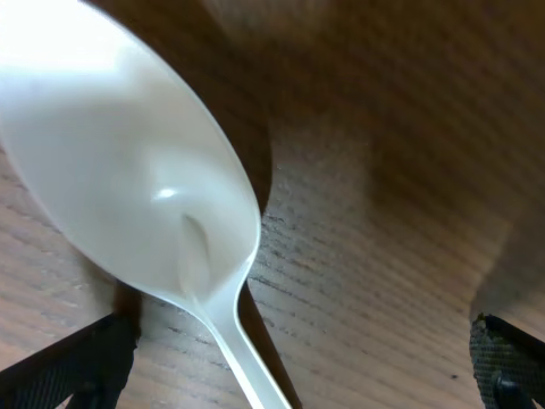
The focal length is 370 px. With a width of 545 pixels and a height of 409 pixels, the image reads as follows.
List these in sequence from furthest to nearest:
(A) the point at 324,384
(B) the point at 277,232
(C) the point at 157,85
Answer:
(A) the point at 324,384, (B) the point at 277,232, (C) the point at 157,85

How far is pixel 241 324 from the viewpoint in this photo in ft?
0.32

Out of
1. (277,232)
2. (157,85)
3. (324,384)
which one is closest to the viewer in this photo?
(157,85)

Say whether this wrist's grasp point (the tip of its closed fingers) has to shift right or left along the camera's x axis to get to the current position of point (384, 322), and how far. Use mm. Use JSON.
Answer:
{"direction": "right", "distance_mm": 24}

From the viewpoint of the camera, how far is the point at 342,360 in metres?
0.10

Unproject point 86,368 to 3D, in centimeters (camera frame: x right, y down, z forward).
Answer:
(-3.9, 3.5, 8.0)

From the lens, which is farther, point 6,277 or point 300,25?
point 6,277

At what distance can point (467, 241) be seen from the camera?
0.276 feet

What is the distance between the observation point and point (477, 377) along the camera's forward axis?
89 millimetres

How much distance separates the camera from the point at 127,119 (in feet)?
0.21

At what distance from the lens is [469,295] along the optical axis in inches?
3.63

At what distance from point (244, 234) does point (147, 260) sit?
22mm

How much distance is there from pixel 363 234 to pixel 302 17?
0.154ft

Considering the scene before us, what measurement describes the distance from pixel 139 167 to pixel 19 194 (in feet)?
0.10

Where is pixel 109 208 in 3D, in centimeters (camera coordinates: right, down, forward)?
(-3.1, 0.1, 7.3)

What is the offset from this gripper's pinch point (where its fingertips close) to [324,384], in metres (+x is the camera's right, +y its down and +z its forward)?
(0.010, 0.020, 0.014)

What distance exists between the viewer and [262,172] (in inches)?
3.03

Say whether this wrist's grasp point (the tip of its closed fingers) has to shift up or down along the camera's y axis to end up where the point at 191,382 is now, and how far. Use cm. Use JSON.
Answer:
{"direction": "down", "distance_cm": 1.8}

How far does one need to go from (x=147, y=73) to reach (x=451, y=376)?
4.50 inches

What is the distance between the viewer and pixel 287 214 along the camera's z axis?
0.08 meters

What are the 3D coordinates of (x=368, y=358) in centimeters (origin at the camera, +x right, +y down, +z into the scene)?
(2.8, 4.4, 10.4)

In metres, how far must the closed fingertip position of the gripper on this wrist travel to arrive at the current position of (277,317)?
0.006

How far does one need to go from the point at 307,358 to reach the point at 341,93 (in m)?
0.07

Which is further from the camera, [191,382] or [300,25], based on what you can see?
[191,382]

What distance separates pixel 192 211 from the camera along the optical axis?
0.08 m

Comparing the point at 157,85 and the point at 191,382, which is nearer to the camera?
the point at 157,85
